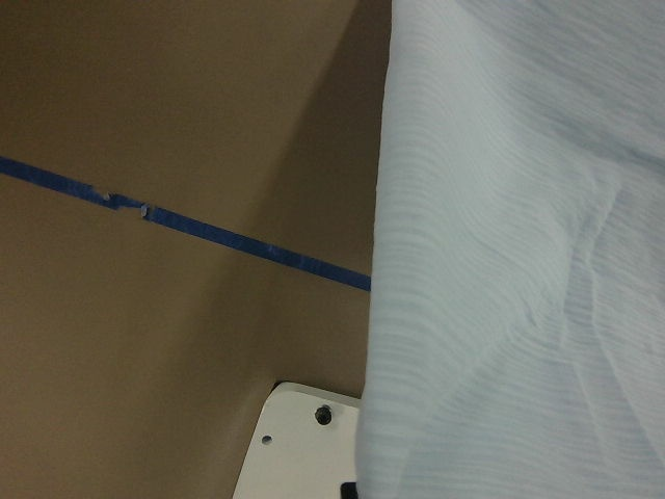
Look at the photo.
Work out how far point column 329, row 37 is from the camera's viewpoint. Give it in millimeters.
286 mm
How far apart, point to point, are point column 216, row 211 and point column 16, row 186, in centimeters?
12 cm
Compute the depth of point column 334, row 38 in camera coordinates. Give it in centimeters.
29 cm
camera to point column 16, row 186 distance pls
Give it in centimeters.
29 cm
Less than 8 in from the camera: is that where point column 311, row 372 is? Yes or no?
no
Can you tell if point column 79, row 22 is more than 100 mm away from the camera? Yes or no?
yes
